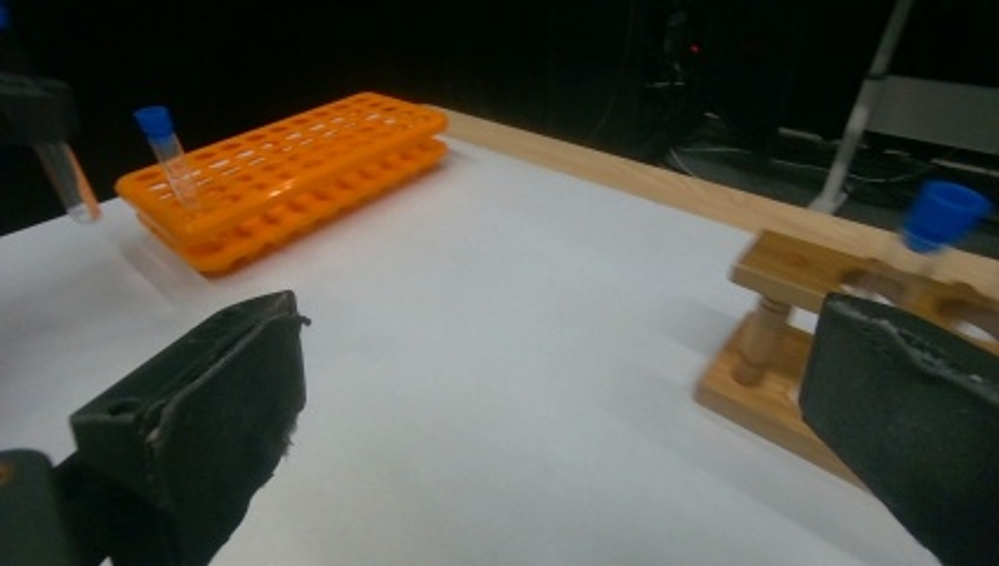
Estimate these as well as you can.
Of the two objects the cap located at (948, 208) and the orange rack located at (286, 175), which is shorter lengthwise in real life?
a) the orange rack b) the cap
b) the cap
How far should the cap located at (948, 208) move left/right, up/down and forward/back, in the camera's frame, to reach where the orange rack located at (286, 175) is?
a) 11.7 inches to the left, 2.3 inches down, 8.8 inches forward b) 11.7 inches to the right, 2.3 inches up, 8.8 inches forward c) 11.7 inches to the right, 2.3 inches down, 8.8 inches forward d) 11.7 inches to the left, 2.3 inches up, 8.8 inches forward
d) 11.7 inches to the left, 2.3 inches up, 8.8 inches forward
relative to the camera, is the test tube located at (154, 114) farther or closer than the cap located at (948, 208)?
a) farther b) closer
a) farther
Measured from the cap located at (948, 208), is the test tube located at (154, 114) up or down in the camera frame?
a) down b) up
b) up
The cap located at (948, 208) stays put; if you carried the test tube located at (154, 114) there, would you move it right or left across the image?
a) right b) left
a) right
